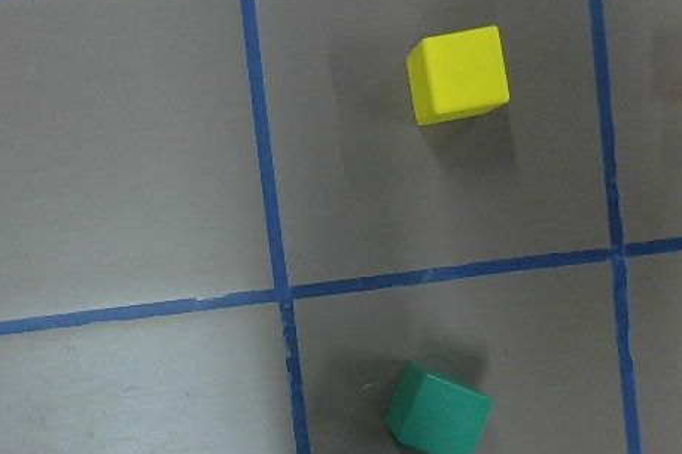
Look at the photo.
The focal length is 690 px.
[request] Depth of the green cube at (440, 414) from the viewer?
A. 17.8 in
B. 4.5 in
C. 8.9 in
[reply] A.
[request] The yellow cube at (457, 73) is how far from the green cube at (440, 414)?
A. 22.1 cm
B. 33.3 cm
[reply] A.
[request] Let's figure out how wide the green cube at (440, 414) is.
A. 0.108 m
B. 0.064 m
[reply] B.
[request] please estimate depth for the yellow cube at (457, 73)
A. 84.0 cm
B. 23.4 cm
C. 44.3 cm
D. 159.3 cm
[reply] C.
